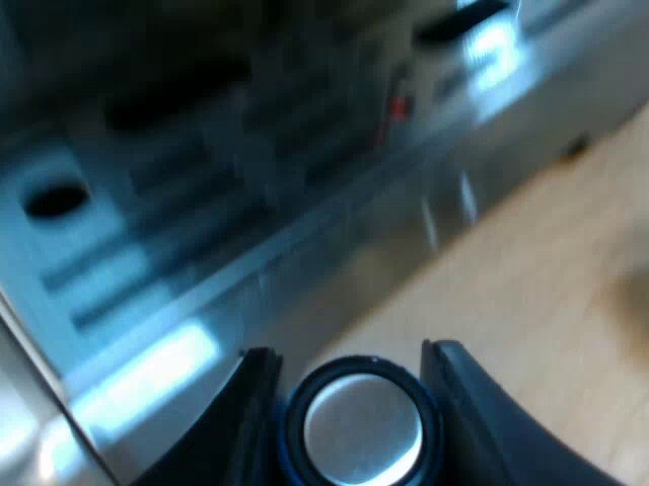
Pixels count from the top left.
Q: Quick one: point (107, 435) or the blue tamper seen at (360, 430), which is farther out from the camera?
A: point (107, 435)
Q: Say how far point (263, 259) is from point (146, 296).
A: 3.4 cm
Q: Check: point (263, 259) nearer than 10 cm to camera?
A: no
